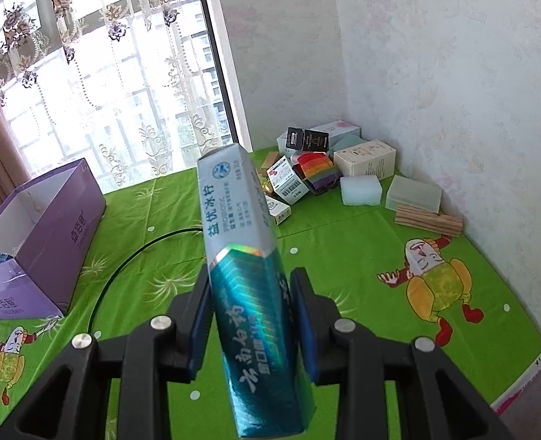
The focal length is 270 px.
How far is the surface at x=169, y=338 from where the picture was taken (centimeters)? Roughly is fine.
around 7 cm
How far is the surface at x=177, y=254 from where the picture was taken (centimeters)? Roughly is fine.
around 36 cm
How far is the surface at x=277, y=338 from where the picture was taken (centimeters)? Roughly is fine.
around 9 cm
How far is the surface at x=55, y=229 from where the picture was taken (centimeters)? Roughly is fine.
around 31 cm
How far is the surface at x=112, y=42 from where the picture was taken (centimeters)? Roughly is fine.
around 59 cm
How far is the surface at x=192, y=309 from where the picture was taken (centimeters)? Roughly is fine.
around 9 cm
